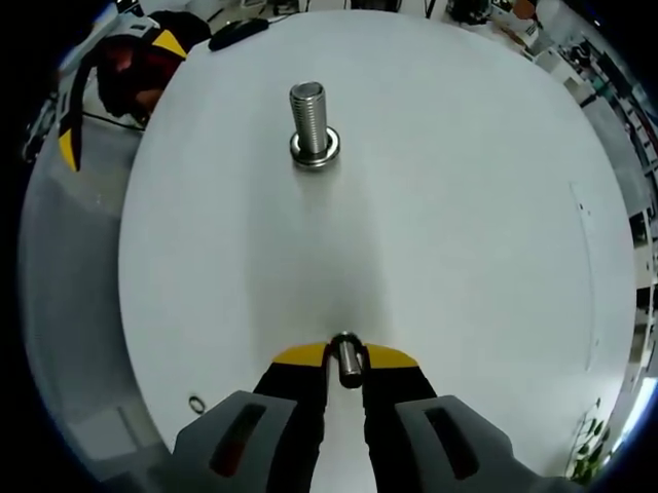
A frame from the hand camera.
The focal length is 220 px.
Operator: How far does the spot at pixel x=150, y=211 sit from the large bolt at x=309, y=114? Reply in plain English.
Robot: The estimated distance from the spot at pixel x=150, y=211 to the large bolt at x=309, y=114 is 6.8 inches.
Operator: How far does the washer at x=196, y=405 sit from the spot at pixel x=161, y=232? Reply in plain English.
Robot: The estimated distance from the washer at x=196, y=405 to the spot at pixel x=161, y=232 is 6.0 inches.
Operator: How far does the spot at pixel x=196, y=93 sit from the spot at pixel x=214, y=148? Reply in plain English.
Robot: The estimated distance from the spot at pixel x=196, y=93 to the spot at pixel x=214, y=148 is 5.0 inches.
Operator: How far does the spot at pixel x=417, y=112 sit from the spot at pixel x=328, y=331? Reply in plain English.
Robot: The estimated distance from the spot at pixel x=417, y=112 to the spot at pixel x=328, y=331 is 8.0 inches.
Operator: Is the washer at x=196, y=405 at less than 10 inches from the camera? (Y/N)
Robot: Y.
